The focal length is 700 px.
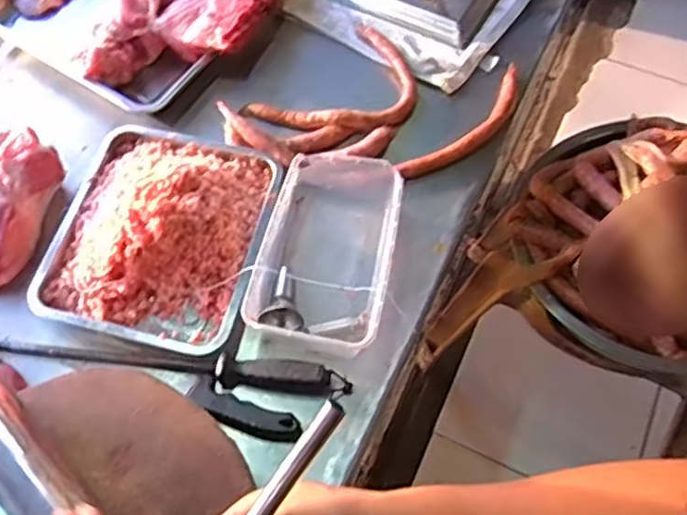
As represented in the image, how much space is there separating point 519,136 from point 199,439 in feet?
4.517

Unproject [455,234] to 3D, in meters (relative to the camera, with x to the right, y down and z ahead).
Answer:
(0.146, -0.030, 0.943)

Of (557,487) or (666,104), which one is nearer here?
(557,487)

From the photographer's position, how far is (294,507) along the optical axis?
1.617 feet

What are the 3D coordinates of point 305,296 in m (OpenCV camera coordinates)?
(-0.048, 0.049, 0.879)

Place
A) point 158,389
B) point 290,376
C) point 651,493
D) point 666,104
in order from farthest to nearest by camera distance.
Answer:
point 666,104 → point 290,376 → point 158,389 → point 651,493

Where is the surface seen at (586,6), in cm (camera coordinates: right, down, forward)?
(64.5, -66.8, 195.4)

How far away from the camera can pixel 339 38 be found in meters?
1.078

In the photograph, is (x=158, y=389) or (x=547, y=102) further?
(x=547, y=102)

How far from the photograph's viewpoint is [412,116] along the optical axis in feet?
3.409

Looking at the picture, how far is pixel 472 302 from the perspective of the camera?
1338 millimetres

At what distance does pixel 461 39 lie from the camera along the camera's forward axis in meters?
1.079

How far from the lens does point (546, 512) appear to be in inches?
18.49

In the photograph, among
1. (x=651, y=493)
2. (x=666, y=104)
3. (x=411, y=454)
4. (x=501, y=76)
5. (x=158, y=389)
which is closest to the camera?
(x=651, y=493)

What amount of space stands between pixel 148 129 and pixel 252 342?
343 mm

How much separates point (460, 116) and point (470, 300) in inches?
16.39

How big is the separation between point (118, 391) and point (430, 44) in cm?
68.4

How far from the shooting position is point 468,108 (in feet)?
3.401

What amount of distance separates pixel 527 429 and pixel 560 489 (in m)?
0.958

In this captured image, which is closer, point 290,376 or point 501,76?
point 290,376

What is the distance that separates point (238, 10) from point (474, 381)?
0.892 metres

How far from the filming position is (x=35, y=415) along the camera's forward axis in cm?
70.1

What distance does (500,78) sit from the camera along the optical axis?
104.1cm
